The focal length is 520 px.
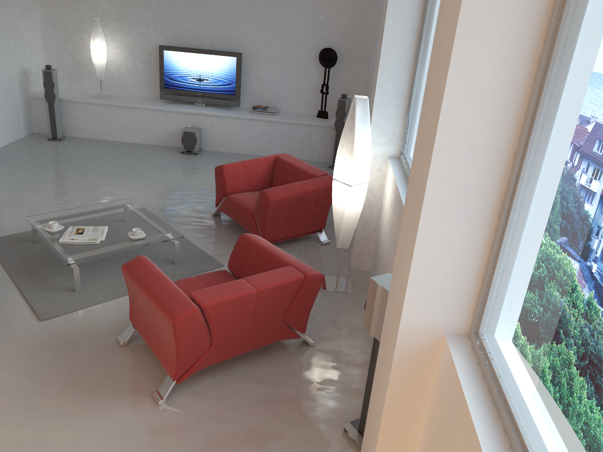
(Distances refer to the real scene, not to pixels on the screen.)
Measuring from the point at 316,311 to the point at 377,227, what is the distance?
1084 mm

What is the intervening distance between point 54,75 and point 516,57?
8.07 metres

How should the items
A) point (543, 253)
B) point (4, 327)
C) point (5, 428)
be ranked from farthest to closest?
point (4, 327) > point (5, 428) > point (543, 253)

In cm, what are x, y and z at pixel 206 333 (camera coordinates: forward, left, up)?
(332, 60, -69)

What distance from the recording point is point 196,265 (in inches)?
200

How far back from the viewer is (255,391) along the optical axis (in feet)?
11.7

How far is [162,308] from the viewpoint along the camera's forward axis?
10.5 ft

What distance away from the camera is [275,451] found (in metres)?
3.11

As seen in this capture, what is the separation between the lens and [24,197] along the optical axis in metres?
6.28

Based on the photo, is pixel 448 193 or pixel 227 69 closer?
pixel 448 193

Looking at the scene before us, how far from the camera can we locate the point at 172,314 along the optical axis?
3.10 metres

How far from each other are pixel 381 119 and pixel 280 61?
4507 millimetres

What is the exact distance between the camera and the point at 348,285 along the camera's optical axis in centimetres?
498

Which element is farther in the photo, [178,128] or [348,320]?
[178,128]

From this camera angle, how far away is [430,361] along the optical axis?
2.34 meters

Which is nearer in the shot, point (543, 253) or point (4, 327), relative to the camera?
point (543, 253)

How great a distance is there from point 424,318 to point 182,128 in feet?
23.5

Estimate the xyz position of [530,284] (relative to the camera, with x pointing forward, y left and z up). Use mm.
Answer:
(1756, -769, -197)

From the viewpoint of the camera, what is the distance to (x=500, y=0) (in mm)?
1742

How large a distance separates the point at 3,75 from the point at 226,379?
21.9 feet

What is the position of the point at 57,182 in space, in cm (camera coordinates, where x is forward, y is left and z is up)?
(683, 319, 57)

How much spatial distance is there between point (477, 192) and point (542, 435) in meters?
0.88

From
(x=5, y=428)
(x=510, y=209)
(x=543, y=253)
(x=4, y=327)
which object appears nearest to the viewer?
(x=543, y=253)
